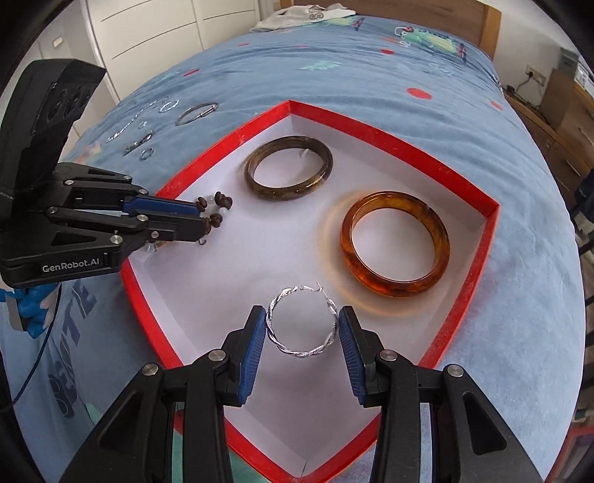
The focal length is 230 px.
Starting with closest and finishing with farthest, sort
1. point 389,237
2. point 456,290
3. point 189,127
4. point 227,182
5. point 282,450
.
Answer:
point 282,450, point 456,290, point 389,237, point 227,182, point 189,127

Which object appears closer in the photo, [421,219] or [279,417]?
[279,417]

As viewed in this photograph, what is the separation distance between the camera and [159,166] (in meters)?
0.208

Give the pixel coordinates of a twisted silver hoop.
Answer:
[301, 321]

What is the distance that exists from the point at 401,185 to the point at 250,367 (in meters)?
0.162

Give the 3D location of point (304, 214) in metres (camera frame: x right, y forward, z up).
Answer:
(0.002, 0.164, 0.028)

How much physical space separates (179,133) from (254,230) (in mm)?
207

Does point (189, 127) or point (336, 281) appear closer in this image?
point (336, 281)

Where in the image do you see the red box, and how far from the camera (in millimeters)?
(460, 308), 91 millimeters

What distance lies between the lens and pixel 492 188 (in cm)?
16.1

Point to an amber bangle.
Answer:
(395, 243)

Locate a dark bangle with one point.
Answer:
(289,168)

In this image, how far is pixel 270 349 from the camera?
12.2 cm

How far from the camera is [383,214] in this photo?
15.6 cm

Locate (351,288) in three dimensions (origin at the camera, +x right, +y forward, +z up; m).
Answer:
(0.029, 0.134, -0.021)

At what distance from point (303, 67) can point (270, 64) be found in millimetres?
85

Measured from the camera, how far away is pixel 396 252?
0.143m

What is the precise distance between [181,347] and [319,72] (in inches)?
17.34

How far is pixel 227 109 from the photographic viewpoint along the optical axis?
0.255 metres

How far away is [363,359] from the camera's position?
76 millimetres

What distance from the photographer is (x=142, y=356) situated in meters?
0.118
